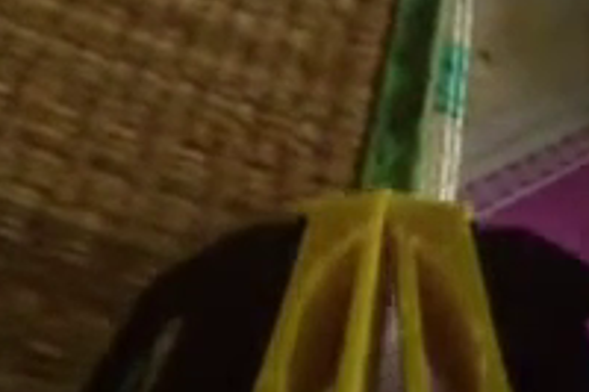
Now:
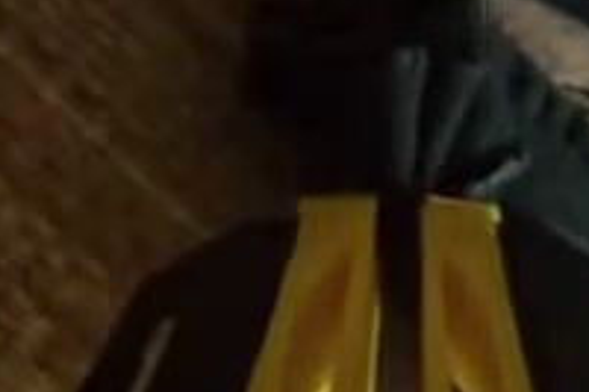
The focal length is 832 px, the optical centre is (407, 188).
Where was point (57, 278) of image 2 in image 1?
out of view
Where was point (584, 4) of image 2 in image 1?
out of view
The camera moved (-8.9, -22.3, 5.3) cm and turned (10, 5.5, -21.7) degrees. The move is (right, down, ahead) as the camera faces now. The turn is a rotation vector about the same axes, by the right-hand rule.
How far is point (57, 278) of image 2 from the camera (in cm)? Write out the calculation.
Same point in image 1: out of view, so can't triangulate
Depth by eye ≈ 18.9 cm
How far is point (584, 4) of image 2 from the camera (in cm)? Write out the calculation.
Same point in image 1: out of view, so can't triangulate
Depth by eye ≈ 34.8 cm
